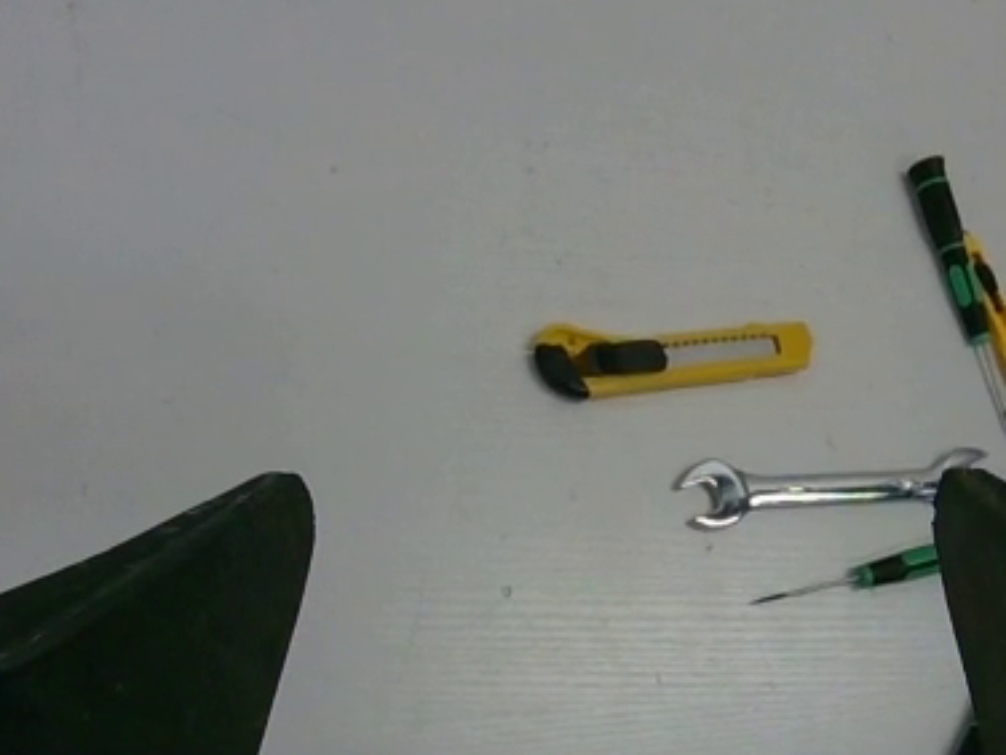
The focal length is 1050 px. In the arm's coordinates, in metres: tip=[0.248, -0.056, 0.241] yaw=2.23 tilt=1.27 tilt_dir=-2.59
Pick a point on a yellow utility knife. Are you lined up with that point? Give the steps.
Yellow utility knife: at (579, 362)
Going straight down, the gripper lands at: (421, 661)
Error right in the image ~ 0.053 m
Error up in the image ~ 0.118 m
Image right, in the arm's axes = (cos(yaw), sin(yaw)) = (cos(2.23), sin(2.23)) = (-0.612, 0.790)
Image up, in the arm's axes = (-sin(yaw), cos(yaw)) = (-0.790, -0.612)
Move = error right * image right + error up * image up = 0.053 * (-0.612, 0.790) + 0.118 * (-0.790, -0.612) = (-0.126, -0.030) m
Goal = tip + move = (0.248, -0.056) + (-0.126, -0.030) = (0.122, -0.086) m
Length of the move = sqrt((-0.126)**2 + (-0.030)**2) = 0.130 m
Lined up (within 0.02 m)? 0.130 >= 0.02, so no
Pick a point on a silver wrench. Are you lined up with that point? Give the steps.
Silver wrench: at (739, 493)
Going straight down, the gripper lands at: (421, 661)
Error right in the image ~ 0.124 m
Error up in the image ~ 0.071 m
Image right, in the arm's axes = (cos(yaw), sin(yaw)) = (cos(2.23), sin(2.23)) = (-0.612, 0.790)
Image up, in the arm's axes = (-sin(yaw), cos(yaw)) = (-0.790, -0.612)
Move = error right * image right + error up * image up = 0.124 * (-0.612, 0.790) + 0.071 * (-0.790, -0.612) = (-0.132, 0.055) m
Goal = tip + move = (0.248, -0.056) + (-0.132, 0.055) = (0.116, -0.001) m
Length of the move = sqrt((-0.132)**2 + 0.055**2) = 0.143 m
Lined up (within 0.02 m)? 0.143 >= 0.02, so no
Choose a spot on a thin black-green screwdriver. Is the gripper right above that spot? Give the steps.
Thin black-green screwdriver: at (935, 202)
Going straight down, the gripper lands at: (421, 661)
Error right in the image ~ 0.231 m
Error up in the image ~ 0.225 m
Image right, in the arm's axes = (cos(yaw), sin(yaw)) = (cos(2.23), sin(2.23)) = (-0.612, 0.790)
Image up, in the arm's axes = (-sin(yaw), cos(yaw)) = (-0.790, -0.612)
Move = error right * image right + error up * image up = 0.231 * (-0.612, 0.790) + 0.225 * (-0.790, -0.612) = (-0.319, 0.045) m
Goal = tip + move = (0.248, -0.056) + (-0.319, 0.045) = (-0.071, -0.011) m
Length of the move = sqrt((-0.319)**2 + 0.045**2) = 0.322 m
Lined up (within 0.02 m)? 0.322 >= 0.02, so no
